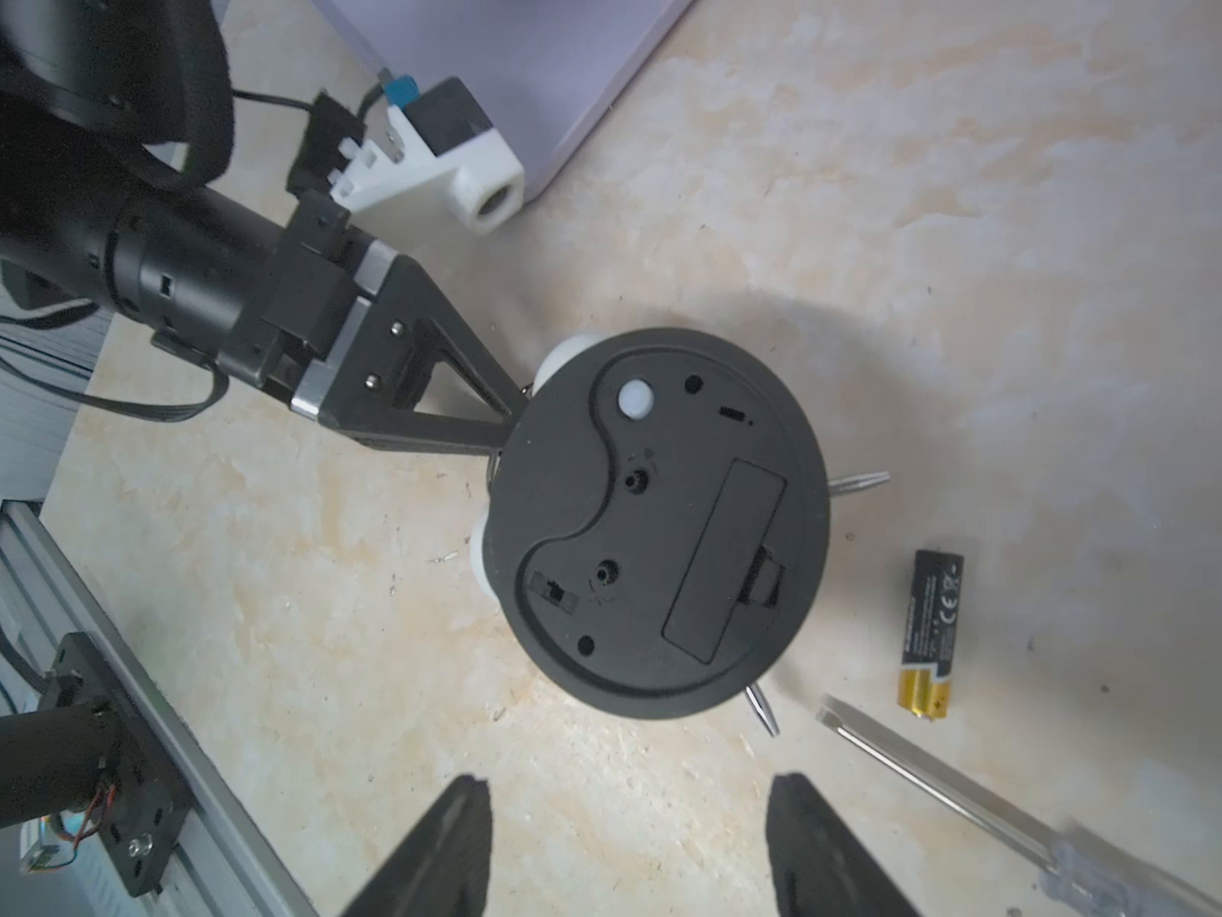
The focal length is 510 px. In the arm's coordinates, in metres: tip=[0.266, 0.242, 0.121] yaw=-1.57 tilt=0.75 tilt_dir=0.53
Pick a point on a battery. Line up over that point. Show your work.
Battery: pixel (930, 635)
Where the gripper would land: (709, 714)
Gap right in the image ~ 0.057 m
Gap up in the image ~ 0.019 m
Image right, in the arm's axes = (cos(yaw), sin(yaw)) = (cos(-1.57), sin(-1.57)) = (0.001, -1.000)
Image up, in the arm's axes = (-sin(yaw), cos(yaw)) = (1.000, 0.001)
Move = gap right * image right + gap up * image up = 0.057 * (0.001, -1.000) + 0.019 * (1.000, 0.001) = (0.019, -0.057) m
Target = tip + move = (0.266, 0.242) + (0.019, -0.057) = (0.285, 0.185) m
Length of the move = sqrt(0.019**2 + (-0.057)**2) = 0.060 m
Already lined up (within 0.02 m)? 0.060 >= 0.02, so no
